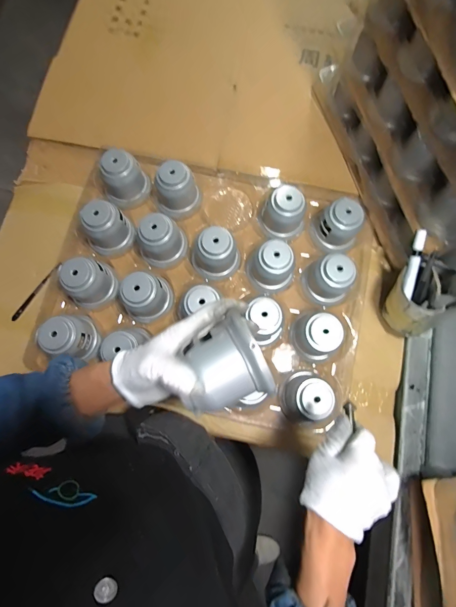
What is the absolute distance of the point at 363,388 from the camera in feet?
1.881

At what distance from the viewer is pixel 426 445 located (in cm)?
54.6

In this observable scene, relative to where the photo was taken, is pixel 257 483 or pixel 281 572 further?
pixel 257 483

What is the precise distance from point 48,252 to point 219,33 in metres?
0.778

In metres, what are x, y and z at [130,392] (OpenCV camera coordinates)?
(-0.096, 0.087, 0.307)

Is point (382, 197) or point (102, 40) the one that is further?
point (102, 40)

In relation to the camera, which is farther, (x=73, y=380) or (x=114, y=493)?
(x=73, y=380)

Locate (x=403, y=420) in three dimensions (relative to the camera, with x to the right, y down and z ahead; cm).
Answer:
(30.3, 20.4, 54.2)

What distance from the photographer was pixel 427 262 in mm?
495

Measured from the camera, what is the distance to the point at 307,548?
0.306m

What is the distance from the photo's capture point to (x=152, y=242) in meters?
0.535

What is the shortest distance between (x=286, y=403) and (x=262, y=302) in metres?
0.173

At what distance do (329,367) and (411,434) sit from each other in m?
0.173

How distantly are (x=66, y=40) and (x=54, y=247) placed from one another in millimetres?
476

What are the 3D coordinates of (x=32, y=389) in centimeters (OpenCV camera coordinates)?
(-19.7, 8.7, 31.6)

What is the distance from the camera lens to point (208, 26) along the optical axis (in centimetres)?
86.7

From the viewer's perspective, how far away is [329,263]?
0.522m

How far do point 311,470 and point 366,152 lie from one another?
59.5cm

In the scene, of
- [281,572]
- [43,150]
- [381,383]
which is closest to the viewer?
[281,572]

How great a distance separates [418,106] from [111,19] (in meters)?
0.695

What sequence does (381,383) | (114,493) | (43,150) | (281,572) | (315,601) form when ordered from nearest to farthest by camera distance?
(114,493)
(315,601)
(281,572)
(381,383)
(43,150)

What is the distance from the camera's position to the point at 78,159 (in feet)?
2.118

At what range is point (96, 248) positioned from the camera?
59.7 cm
